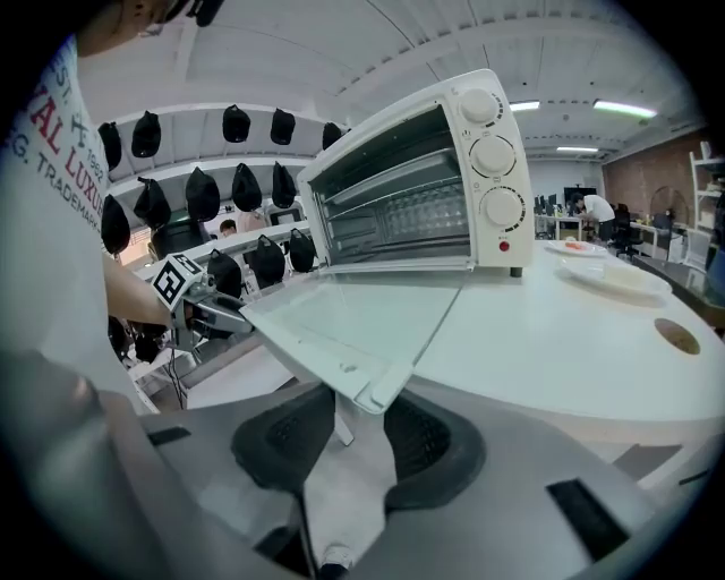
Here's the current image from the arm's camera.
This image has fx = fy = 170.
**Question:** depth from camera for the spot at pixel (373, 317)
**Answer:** 16.2 cm.

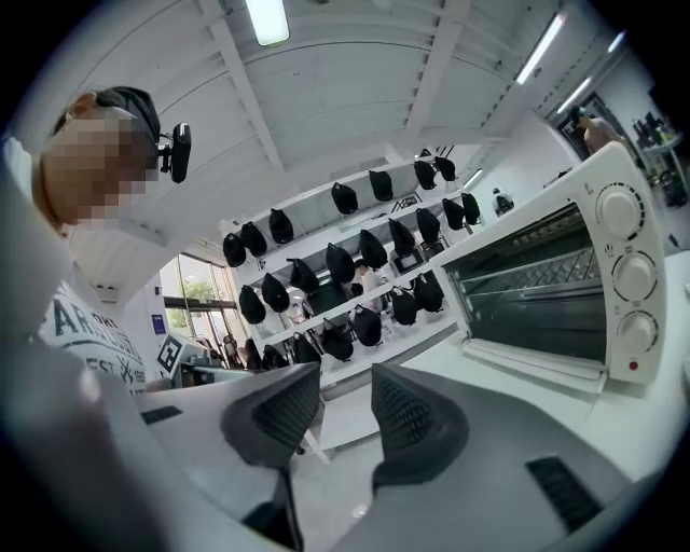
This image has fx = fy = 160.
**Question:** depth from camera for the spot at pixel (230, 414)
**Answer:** 4.4 cm.

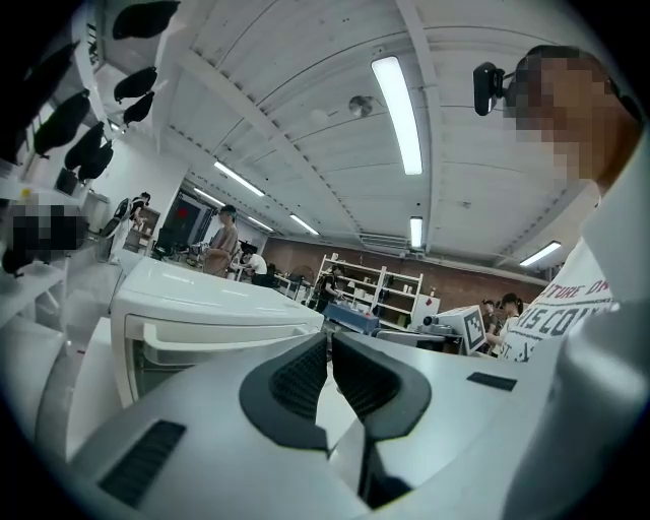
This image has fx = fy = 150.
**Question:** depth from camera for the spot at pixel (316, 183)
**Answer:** 259.3 cm.

